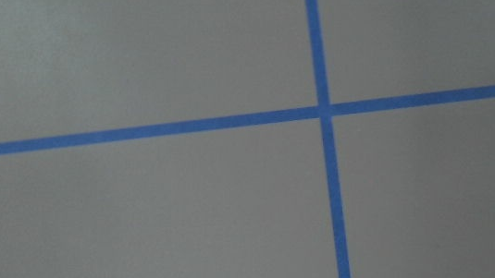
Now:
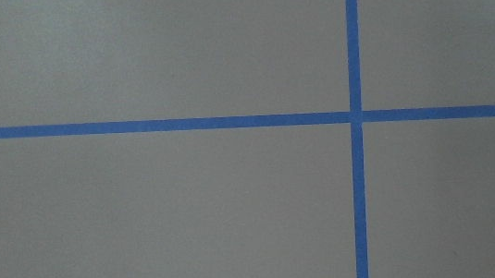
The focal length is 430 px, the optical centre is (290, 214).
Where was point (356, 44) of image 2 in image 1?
[320, 34]
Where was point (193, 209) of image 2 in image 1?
[163, 220]
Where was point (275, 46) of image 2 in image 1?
[234, 42]
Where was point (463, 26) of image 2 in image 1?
[430, 5]
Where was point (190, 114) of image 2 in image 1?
[150, 121]
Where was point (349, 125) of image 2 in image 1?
[318, 120]
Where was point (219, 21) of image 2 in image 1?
[173, 19]
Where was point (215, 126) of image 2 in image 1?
[178, 131]
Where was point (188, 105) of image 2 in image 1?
[148, 112]
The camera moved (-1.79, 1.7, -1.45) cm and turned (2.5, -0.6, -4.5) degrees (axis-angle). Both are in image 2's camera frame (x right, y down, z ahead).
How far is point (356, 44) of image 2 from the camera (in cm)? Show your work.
Match in image 1: (320, 34)
Lens distortion: small
With the camera's turn undone = (320, 34) rotated by (-2.5, 0.6, 4.5) degrees = (337, 59)
Disparity in x = 337 - 356 = -19 px
Pixels from centre = 337 - 290 = 47 px
Depth = (focal length × move right - pixels from centre × move ahead) / disparity = (430 × (-1.79) - 47 × (-1.45)) / (-19) = (-769.7 - (-68.15)) / (-19) = -701.55 / (-19) = 36.9 cm
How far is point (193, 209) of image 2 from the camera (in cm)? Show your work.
Match in image 1: (163, 220)
Lens distortion: small
With the camera's turn undone = (163, 220) rotated by (-2.5, 0.6, 4.5) degrees = (167, 229)
Disparity in x = 167 - 193 = -26 px
Pixels from centre = 167 - 290 = -123 px
Depth = (focal length × move right - pixels from centre × move ahead) / disparity = (430 × (-1.79) - (-123) × (-1.45)) / (-26) = (-769.7 - 178.35) / (-26) = -948.05 / (-26) = 36.5 cm
